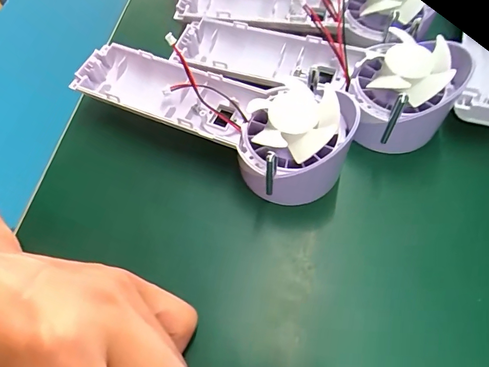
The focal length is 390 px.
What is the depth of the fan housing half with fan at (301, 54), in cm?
24.7
